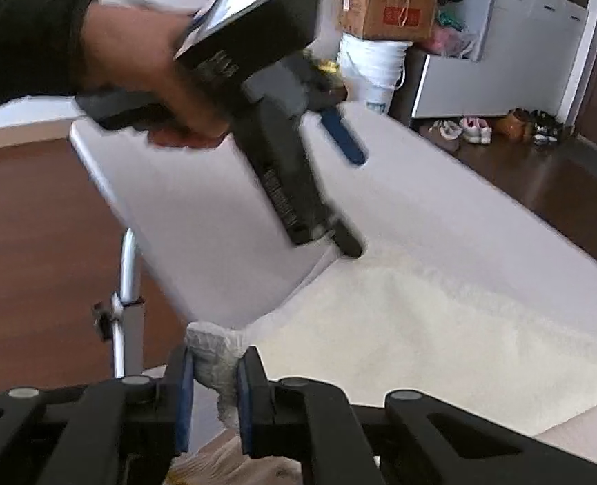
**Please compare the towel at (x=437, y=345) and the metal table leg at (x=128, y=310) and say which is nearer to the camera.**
the towel

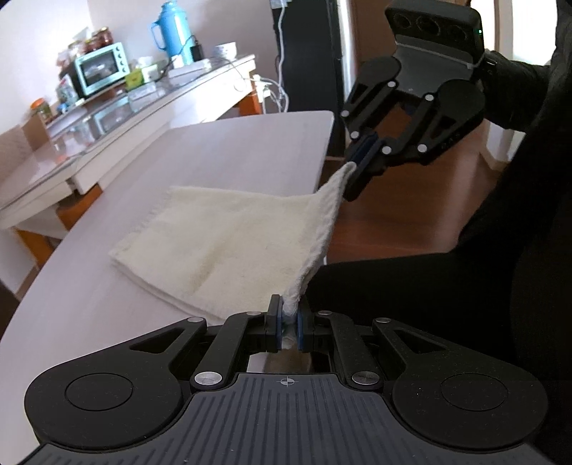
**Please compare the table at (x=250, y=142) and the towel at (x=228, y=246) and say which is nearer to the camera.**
the towel

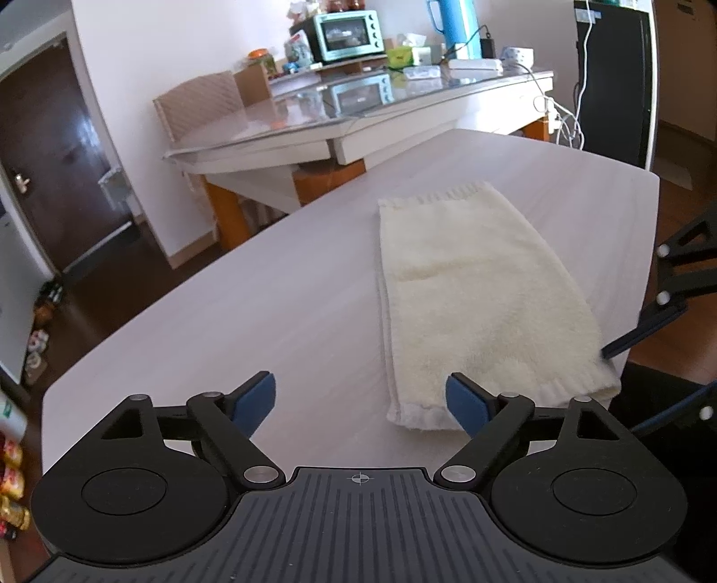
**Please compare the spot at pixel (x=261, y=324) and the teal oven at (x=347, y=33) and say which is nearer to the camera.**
the spot at pixel (x=261, y=324)

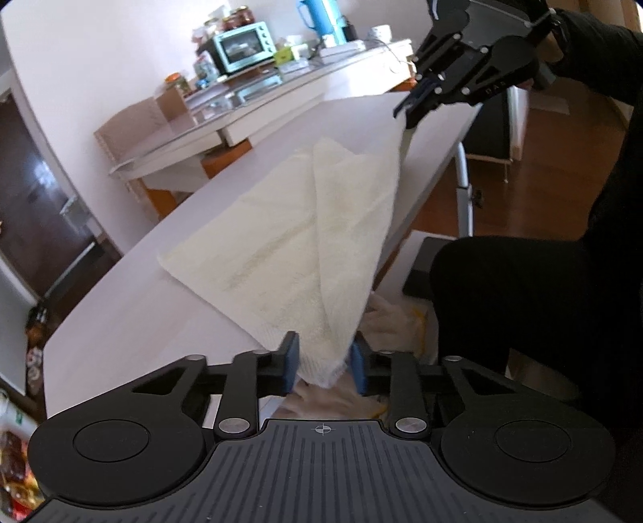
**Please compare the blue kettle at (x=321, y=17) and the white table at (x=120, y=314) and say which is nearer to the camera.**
the white table

